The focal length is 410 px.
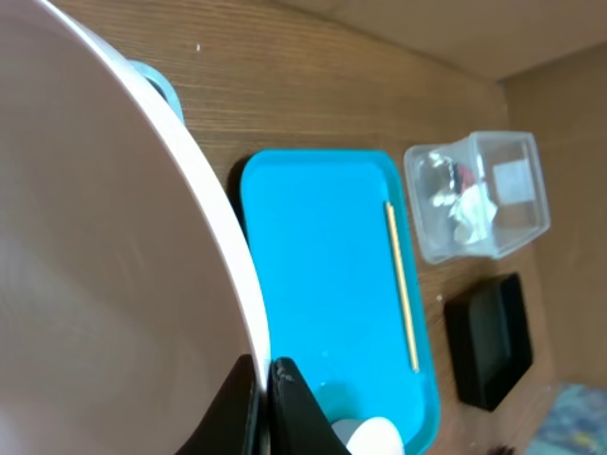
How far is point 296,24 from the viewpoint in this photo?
1.674ft

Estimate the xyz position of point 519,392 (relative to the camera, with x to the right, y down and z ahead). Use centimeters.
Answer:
(44.7, 34.5, 89.6)

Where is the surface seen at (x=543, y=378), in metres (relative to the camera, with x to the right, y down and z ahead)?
(0.563, 0.358, 1.020)

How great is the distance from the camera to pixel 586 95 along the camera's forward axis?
1.006 meters

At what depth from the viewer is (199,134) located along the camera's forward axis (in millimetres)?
384

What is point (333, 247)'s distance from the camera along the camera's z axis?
0.503m

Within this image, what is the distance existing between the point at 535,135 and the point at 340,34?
731 millimetres

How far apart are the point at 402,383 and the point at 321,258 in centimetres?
23.0

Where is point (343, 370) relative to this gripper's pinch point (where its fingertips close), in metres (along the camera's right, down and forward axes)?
(0.055, 0.134, 0.393)

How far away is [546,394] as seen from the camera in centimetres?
102.8

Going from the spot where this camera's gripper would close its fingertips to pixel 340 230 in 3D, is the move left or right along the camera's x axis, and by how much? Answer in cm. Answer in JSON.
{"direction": "right", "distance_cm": 5.5}

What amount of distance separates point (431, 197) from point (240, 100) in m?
0.390

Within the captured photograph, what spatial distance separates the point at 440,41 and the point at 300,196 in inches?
17.77

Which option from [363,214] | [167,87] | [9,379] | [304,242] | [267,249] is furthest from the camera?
[363,214]

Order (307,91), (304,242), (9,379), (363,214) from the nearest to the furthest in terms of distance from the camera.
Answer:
(9,379), (304,242), (307,91), (363,214)

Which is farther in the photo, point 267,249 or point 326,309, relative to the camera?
point 326,309

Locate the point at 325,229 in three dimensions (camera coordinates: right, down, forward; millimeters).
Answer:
(25, 2, 498)

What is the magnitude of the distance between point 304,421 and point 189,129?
1.157 feet

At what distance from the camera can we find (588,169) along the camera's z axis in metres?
1.023

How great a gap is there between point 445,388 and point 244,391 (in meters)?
0.683

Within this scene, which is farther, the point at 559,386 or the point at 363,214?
the point at 559,386

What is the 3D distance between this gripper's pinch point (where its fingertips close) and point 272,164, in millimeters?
364

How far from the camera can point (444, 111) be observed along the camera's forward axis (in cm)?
79.7

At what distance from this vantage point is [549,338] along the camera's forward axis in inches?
43.14

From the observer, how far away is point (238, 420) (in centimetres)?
6.3

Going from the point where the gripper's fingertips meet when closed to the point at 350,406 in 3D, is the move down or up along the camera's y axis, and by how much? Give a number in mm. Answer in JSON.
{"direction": "down", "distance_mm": 177}
